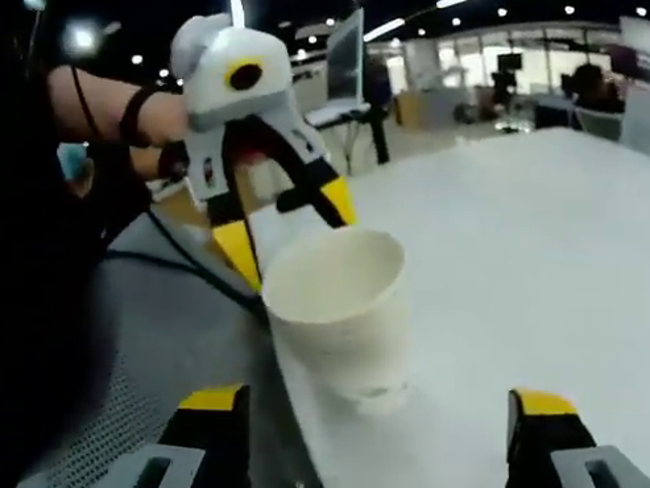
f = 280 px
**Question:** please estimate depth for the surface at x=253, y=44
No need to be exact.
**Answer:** Estimated at 14 cm.

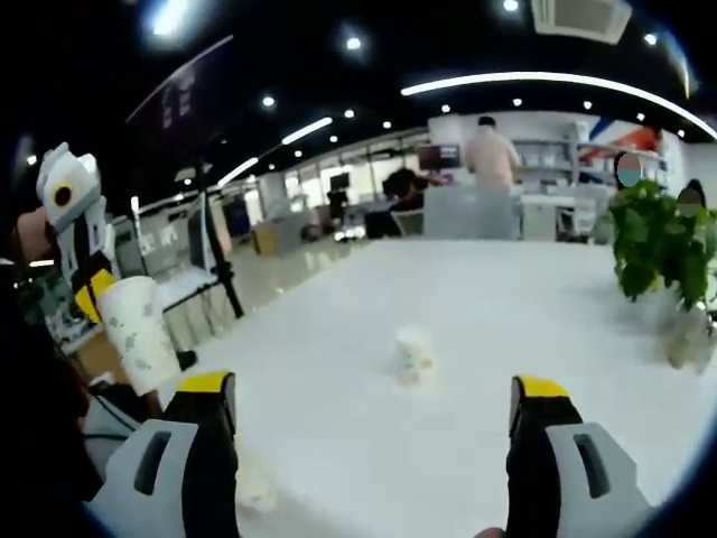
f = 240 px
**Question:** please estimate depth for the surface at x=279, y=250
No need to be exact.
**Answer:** Estimated at 519 cm.

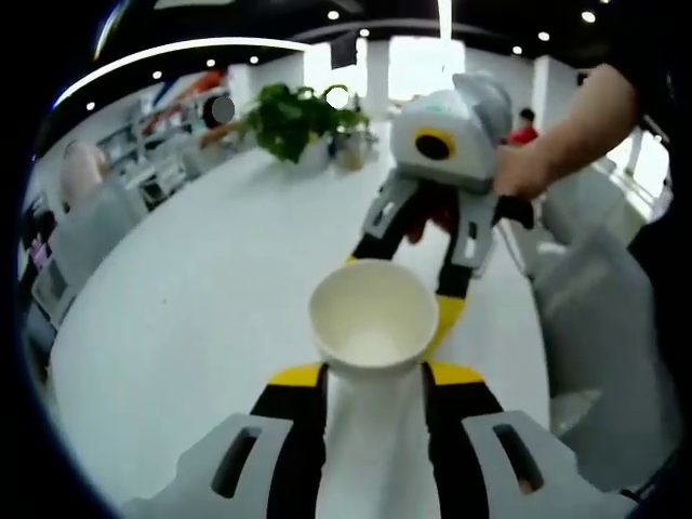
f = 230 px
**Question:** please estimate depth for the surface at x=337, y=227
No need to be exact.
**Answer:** Estimated at 43 cm.

